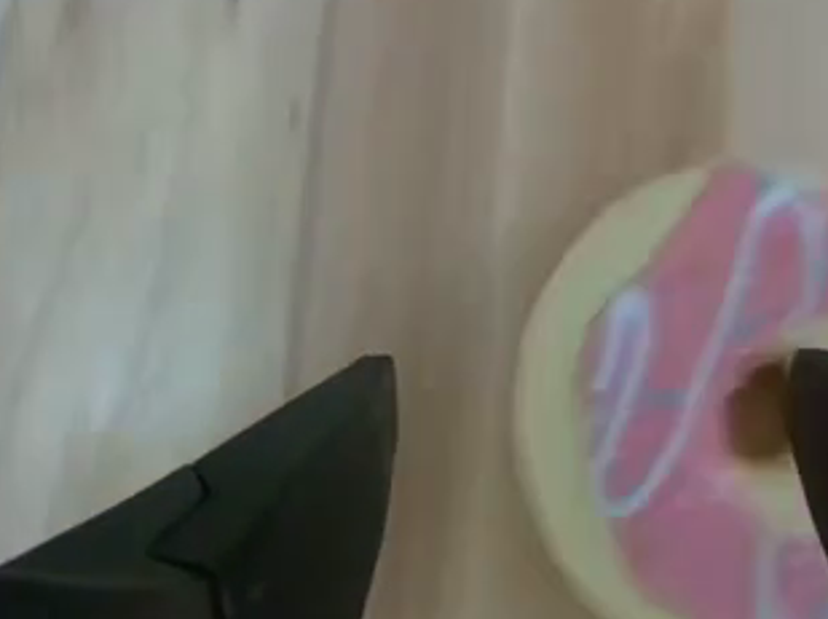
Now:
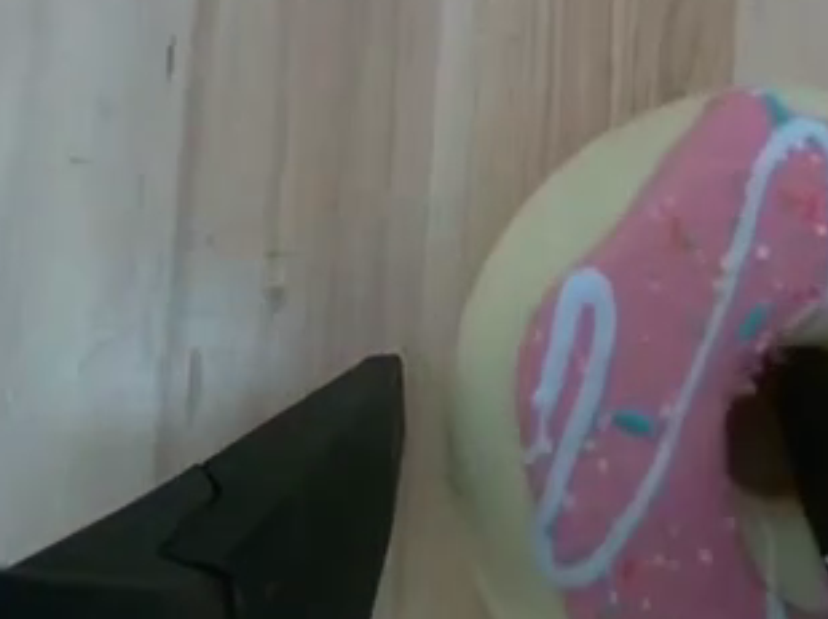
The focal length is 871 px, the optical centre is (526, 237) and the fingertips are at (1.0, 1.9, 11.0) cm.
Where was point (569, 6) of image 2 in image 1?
[601, 87]
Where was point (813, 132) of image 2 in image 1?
[788, 197]
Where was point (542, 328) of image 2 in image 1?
[599, 331]
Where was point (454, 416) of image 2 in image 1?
[519, 394]
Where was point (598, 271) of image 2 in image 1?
[639, 291]
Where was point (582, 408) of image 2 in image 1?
[628, 390]
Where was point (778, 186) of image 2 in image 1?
[764, 235]
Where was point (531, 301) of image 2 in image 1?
[587, 308]
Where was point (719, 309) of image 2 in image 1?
[724, 322]
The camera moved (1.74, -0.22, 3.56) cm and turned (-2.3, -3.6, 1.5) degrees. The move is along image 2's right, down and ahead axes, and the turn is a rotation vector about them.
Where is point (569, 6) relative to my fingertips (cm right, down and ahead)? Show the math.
In image 1: (601, 87)
Lens distortion: small
Corrected for the turn = (601, 87) rotated by (2.3, 3.6, -1.5) degrees = (653, 47)
Shift in x = 653 - 569 = 84 px
Pixels from centre = 653 - 526 = 127 px
Depth = (focal length * move right - pixels from centre * move ahead) / shift = (871 * 1.74 - 127 * 3.56) / 84 = (1515.54 - 452.12) / 84 = 1063.42 / 84 = 12.7 cm
Right of the camera = (x - centre x) * depth / focal length = (569 - 526) * 12.7 / 871 = 0.6 cm
Down from the camera = (y - centre y) * depth / focal length = (6 - 237) * 12.7 / 871 = -3.4 cm
Offset = (right, down, depth) - fingertips = (0.6, -3.4, 12.7) - (1.0, 1.9, 11.0) = (-0.4, -5.3, 1.7) cm
Between the fingers? no
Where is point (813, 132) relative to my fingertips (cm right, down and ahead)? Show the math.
In image 1: (788, 197)
Lens distortion: small
Corrected for the turn = (788, 197) rotated by (2.3, 3.6, -1.5) degrees = (848, 153)
Shift in x = 848 - 813 = 35 px
Pixels from centre = 848 - 526 = 322 px
Depth = (focal length * move right - pixels from centre * move ahead) / shift = (871 * 1.74 - 322 * 3.56) / 35 = (1515.54 - 1146.32) / 35 = 369.22 / 35 = 10.5 cm
Right of the camera = (x - centre x) * depth / focal length = (813 - 526) * 10.5 / 871 = 3.5 cm
Down from the camera = (y - centre y) * depth / focal length = (132 - 237) * 10.5 / 871 = -1.3 cm
Offset = (right, down, depth) - fingertips = (3.5, -1.3, 10.5) - (1.0, 1.9, 11.0) = (2.5, -3.2, -0.5) cm
Between the fingers? no
